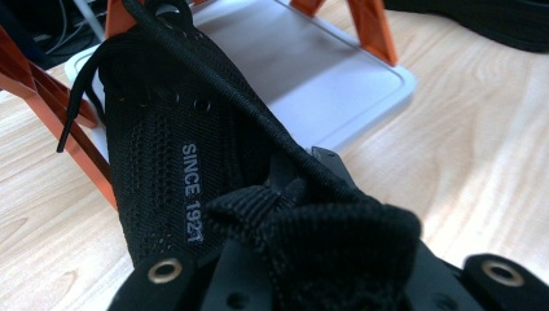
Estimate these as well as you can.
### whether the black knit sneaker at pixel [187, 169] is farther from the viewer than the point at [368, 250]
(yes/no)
Yes

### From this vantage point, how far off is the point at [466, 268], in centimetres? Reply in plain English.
Maybe 6.4 centimetres.

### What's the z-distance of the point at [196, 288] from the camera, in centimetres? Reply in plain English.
Roughly 6.3 centimetres from the viewpoint.

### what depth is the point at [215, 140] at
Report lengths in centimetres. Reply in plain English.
13.3 centimetres from the camera.

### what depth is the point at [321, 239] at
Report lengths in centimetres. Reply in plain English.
5.6 centimetres.

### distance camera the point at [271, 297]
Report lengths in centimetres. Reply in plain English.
It's roughly 5.7 centimetres from the lens.

